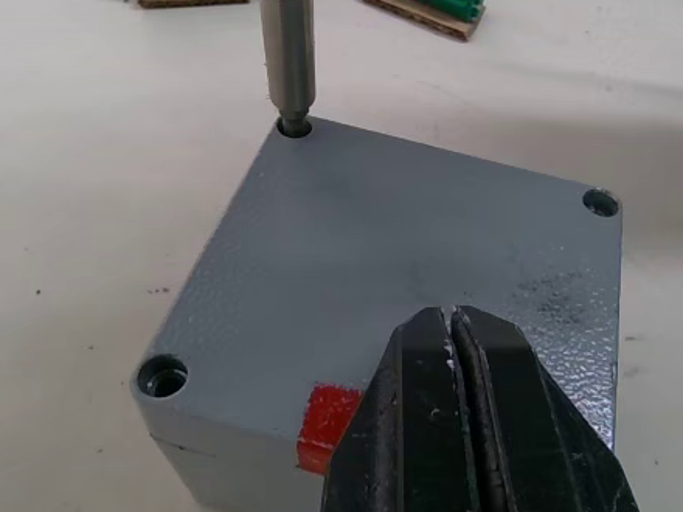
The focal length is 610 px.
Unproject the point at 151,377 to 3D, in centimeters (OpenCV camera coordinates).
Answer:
(-3.0, 2.0, 10.0)

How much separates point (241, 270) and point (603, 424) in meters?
0.065

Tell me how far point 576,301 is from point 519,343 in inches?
1.33

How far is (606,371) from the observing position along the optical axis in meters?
0.095

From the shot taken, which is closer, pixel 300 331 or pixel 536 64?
pixel 300 331

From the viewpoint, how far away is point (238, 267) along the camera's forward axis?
11.1cm

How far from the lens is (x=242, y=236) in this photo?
0.377 ft

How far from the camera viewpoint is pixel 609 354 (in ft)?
0.319

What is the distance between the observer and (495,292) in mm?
110

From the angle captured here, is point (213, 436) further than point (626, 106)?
No

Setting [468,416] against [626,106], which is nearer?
[468,416]

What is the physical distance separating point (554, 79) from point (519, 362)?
193 mm

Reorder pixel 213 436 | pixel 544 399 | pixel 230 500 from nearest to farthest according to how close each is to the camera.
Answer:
pixel 544 399
pixel 213 436
pixel 230 500

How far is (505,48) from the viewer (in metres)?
0.249

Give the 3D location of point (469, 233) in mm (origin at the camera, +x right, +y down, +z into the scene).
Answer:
(25, -4, 118)

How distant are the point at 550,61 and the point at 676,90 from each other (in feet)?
0.171

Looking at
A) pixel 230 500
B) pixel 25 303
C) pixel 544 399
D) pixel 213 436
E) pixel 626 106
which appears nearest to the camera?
pixel 544 399

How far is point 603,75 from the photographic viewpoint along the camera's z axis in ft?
0.791

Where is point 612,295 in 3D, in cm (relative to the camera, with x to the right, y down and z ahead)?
(5.1, 0.7, 11.0)

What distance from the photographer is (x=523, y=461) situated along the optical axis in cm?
6.0

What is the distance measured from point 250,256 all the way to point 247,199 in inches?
0.54

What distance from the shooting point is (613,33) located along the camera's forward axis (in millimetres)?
259
